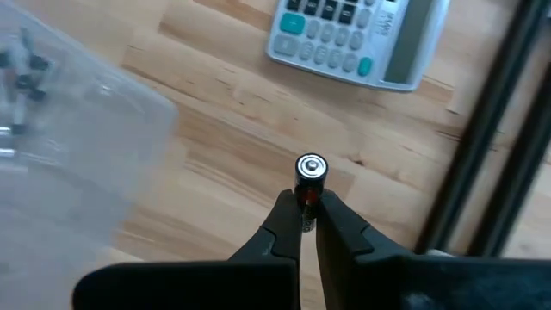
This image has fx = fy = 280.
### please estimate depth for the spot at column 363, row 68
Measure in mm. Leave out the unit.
258

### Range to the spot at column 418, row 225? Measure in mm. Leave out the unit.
293

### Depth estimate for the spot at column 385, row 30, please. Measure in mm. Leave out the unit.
256

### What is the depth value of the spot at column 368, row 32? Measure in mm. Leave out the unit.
258

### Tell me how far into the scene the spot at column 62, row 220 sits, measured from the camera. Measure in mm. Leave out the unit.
285

